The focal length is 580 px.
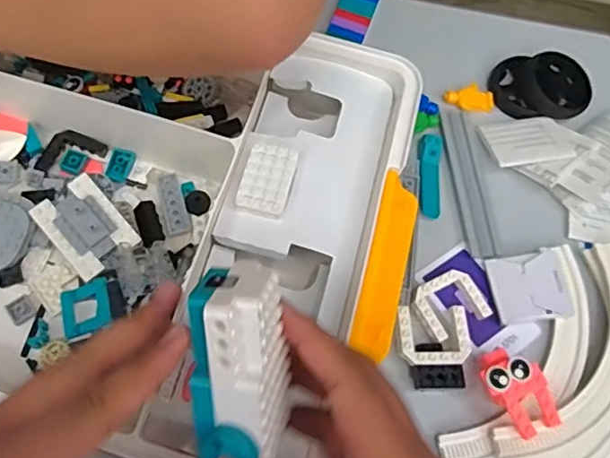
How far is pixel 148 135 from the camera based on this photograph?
1.407 feet

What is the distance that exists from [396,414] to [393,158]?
195 millimetres

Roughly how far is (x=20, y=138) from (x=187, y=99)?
128mm

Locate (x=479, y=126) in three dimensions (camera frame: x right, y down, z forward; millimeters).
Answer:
(139, -85, 496)

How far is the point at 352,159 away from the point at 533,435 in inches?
8.24

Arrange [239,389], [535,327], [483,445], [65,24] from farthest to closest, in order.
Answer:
[535,327]
[483,445]
[65,24]
[239,389]

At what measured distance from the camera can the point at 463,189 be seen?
1.568ft

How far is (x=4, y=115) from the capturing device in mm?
419

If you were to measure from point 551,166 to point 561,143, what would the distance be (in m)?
0.027

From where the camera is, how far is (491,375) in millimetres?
394

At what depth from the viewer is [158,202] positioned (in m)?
0.414

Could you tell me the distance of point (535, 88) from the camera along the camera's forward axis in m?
0.501

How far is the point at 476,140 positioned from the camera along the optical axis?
49.3cm

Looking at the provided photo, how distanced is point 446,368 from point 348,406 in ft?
0.625

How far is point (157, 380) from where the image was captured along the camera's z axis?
0.730 feet

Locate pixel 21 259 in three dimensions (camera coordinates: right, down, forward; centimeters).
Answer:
(-19.7, 2.1, 38.4)

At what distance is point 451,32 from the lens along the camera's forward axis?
20.98 inches

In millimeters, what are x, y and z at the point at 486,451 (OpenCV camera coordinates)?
(115, 145, 402)

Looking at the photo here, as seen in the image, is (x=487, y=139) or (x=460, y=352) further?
(x=487, y=139)

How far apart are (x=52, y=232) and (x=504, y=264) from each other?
1.065 feet

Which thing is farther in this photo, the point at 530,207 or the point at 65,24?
the point at 530,207

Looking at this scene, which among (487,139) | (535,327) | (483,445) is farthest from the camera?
(487,139)

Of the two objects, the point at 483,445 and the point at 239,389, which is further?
the point at 483,445
